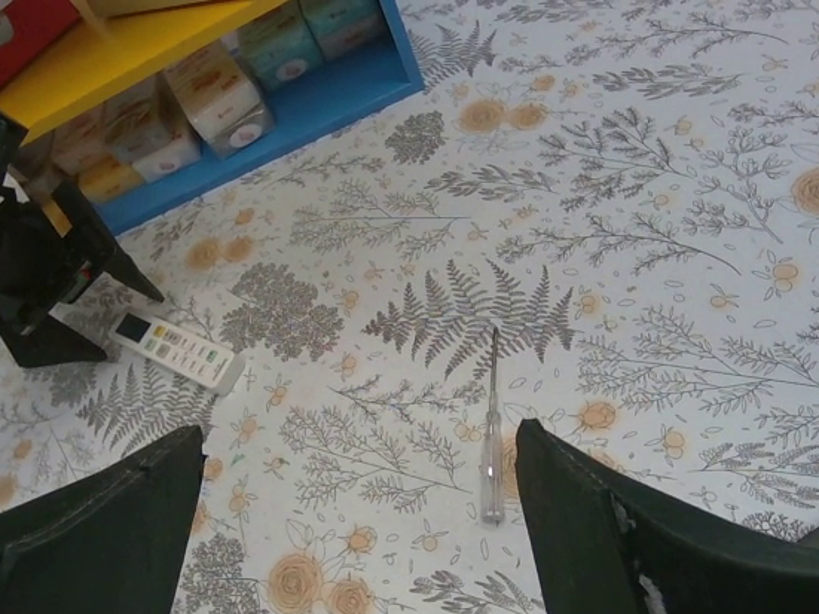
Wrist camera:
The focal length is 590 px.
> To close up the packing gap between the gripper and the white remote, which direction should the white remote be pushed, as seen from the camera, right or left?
right
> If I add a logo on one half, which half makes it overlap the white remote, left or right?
left
